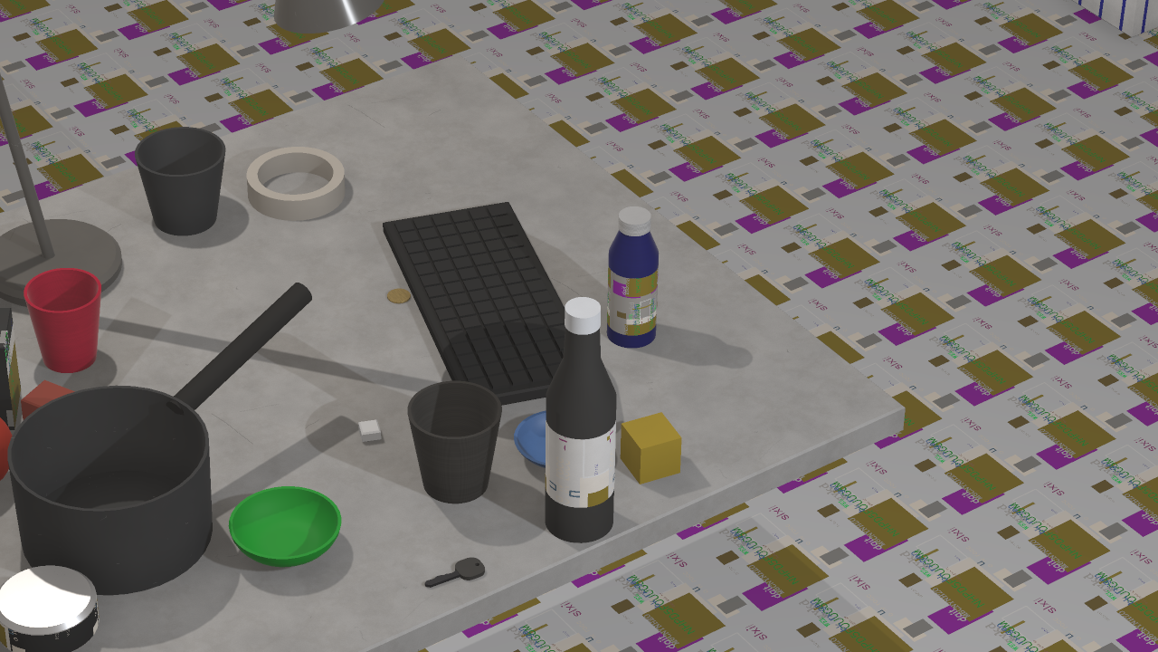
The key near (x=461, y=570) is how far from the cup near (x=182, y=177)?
0.57 metres
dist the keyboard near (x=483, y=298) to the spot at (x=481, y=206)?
0.18 metres
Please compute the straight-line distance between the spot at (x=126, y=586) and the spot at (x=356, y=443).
0.28 metres
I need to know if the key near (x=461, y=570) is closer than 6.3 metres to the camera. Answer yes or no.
Yes
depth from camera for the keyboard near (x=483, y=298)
2.89 metres
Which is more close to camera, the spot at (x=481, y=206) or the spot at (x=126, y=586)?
The spot at (x=126, y=586)
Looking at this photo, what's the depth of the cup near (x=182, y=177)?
2.94 metres
